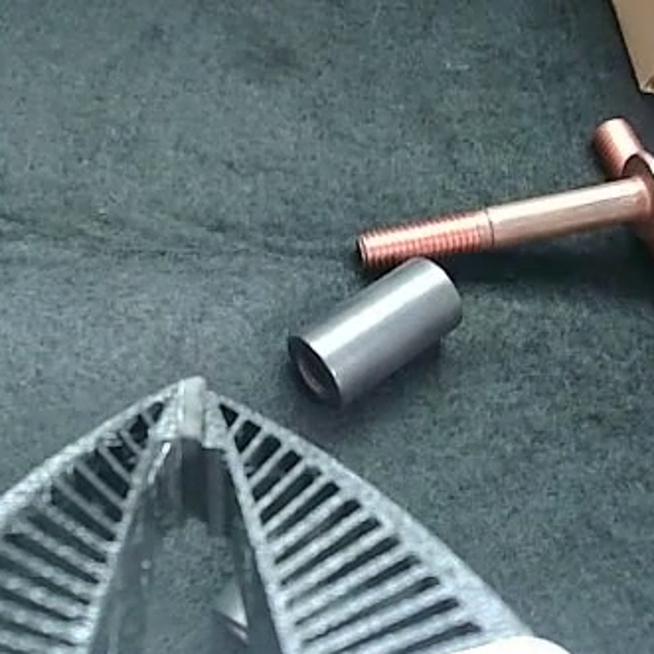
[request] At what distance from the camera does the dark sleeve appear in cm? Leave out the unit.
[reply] 17.6
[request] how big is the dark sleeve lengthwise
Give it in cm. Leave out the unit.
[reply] 3.7
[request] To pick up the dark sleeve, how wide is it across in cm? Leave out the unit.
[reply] 1.7
